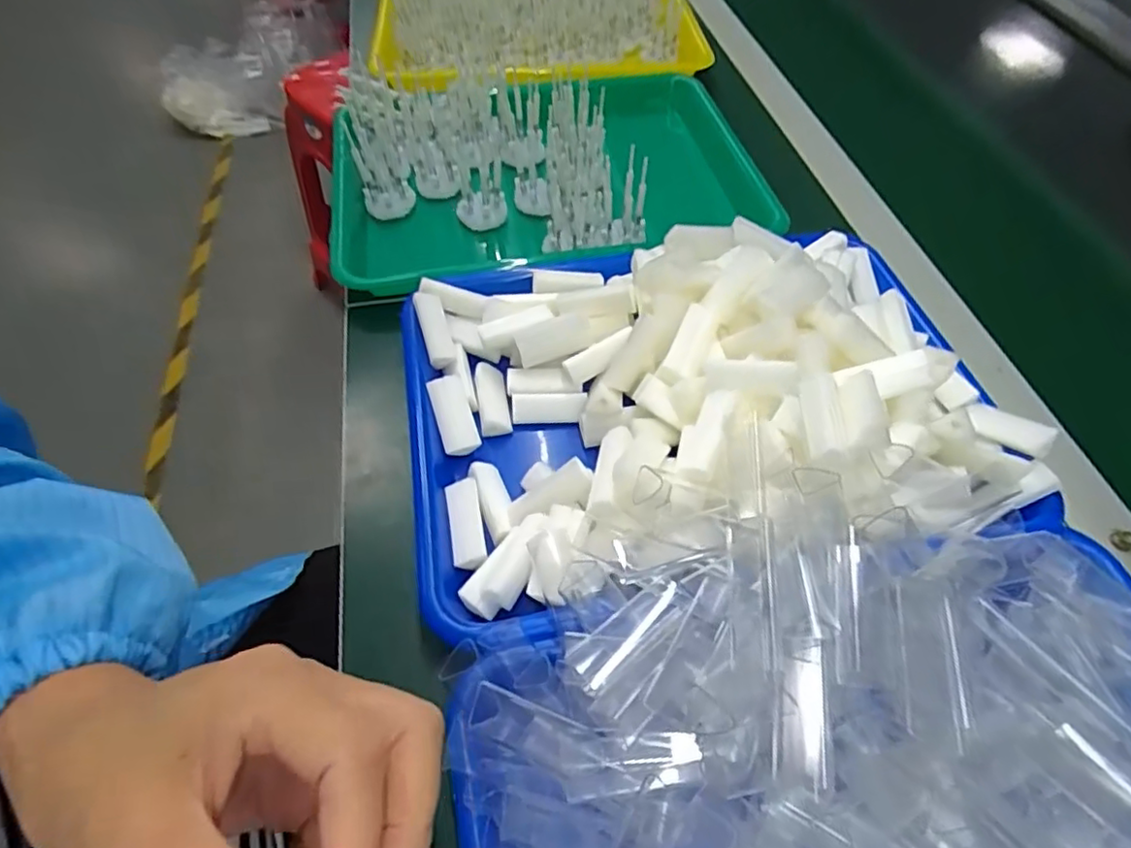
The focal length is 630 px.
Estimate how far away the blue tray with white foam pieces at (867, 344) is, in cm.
35.5
